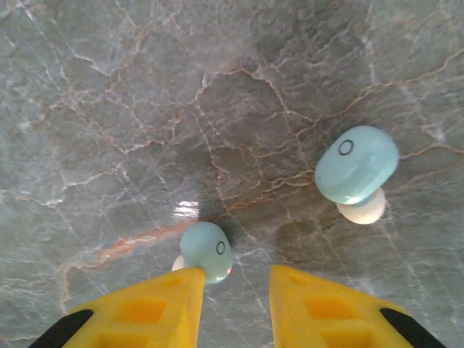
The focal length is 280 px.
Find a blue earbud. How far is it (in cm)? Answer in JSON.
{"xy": [206, 250], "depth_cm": 9.3}
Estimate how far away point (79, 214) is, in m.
0.111
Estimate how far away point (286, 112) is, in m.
0.079
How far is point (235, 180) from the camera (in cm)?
9.0
